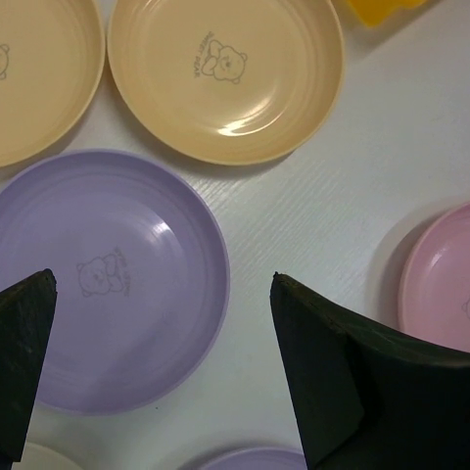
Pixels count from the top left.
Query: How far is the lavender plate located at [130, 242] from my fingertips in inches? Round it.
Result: 7 inches.
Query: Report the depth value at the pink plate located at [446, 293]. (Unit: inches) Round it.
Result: 14 inches.
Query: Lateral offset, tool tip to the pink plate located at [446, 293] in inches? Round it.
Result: Right: 10 inches.
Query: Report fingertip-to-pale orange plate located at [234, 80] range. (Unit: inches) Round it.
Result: 10 inches.
